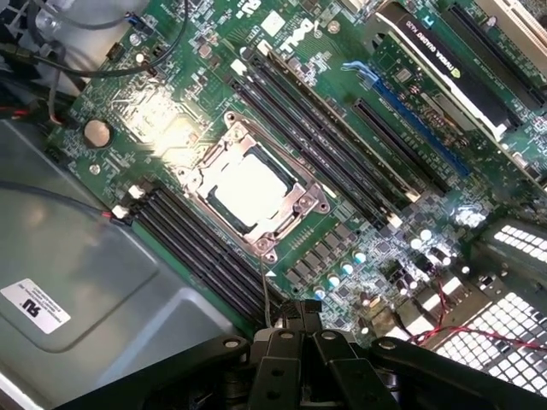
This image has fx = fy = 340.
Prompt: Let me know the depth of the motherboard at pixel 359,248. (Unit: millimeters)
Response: 254 millimeters

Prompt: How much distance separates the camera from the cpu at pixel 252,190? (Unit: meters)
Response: 0.245 meters

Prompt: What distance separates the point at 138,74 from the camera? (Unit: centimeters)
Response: 24.6 centimeters

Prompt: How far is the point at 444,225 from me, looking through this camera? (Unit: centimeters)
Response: 24.5 centimeters

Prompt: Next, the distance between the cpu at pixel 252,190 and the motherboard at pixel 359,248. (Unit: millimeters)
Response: 91 millimeters

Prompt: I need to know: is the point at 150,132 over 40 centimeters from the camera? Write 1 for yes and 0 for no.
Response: 0

